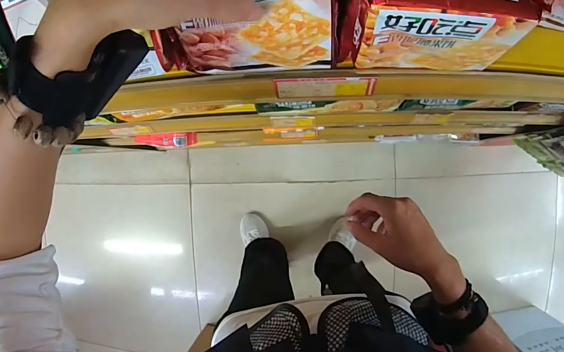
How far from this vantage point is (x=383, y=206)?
377 mm

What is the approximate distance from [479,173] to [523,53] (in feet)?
3.625

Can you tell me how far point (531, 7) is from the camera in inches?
7.03

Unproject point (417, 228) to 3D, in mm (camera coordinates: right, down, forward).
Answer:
(142, 57, 359)

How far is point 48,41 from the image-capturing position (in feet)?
0.487

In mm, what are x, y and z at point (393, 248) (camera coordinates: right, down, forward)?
(115, 76, 357)

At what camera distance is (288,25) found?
0.813 feet

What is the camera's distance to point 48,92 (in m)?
0.161

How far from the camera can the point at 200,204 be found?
4.509ft

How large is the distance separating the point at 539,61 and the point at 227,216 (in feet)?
3.936

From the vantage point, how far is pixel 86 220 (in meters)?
1.467

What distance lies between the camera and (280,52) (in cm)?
27.6

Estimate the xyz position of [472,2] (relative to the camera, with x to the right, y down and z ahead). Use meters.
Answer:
(0.118, -0.105, 0.182)

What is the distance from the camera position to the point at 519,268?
1.285 m
